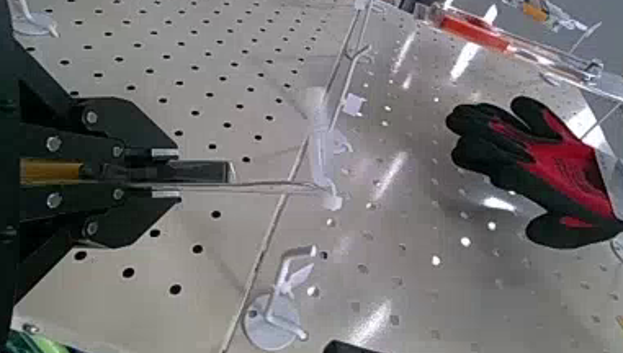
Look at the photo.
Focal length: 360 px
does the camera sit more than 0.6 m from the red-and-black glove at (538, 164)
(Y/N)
N
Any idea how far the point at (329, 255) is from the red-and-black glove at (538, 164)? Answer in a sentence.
Taking depth into account, the point at (329, 255) and the red-and-black glove at (538, 164) are 0.180 m apart.
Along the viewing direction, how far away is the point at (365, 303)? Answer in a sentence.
The point at (365, 303) lies at roughly 0.237 m from the camera.
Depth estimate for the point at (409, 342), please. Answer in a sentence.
Relative to the camera, the point at (409, 342) sits at a depth of 0.227 m.
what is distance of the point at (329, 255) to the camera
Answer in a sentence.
Looking through the camera, the point at (329, 255) is about 0.253 m away.
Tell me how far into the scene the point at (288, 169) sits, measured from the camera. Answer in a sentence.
Measured from the camera, the point at (288, 169) is 0.295 m away.
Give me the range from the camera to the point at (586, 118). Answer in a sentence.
Relative to the camera, the point at (586, 118) sits at a depth of 0.521 m.
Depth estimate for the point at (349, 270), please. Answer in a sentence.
From where the picture was taken, the point at (349, 270) is about 0.250 m away.
